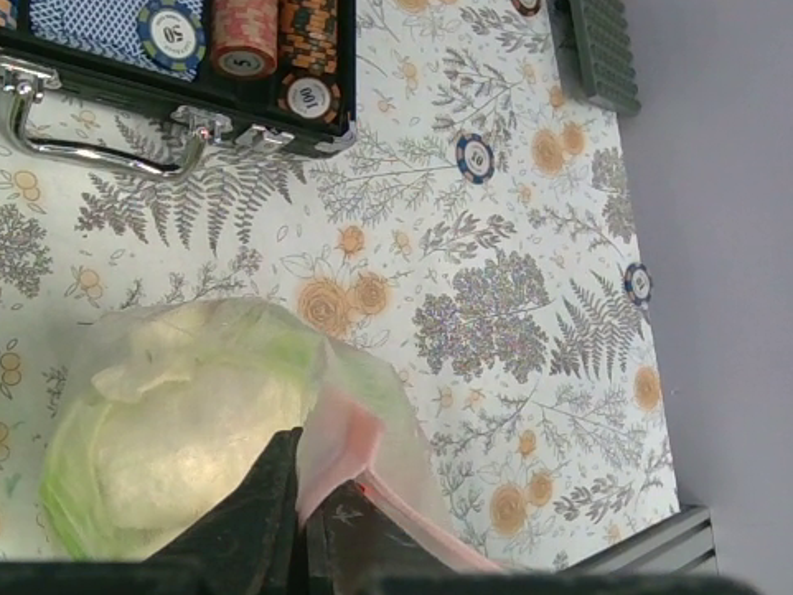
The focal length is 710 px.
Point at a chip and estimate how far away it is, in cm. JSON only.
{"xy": [170, 25], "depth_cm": 39.0}
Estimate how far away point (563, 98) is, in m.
0.624
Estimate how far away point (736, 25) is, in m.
0.608
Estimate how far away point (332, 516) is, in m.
0.096
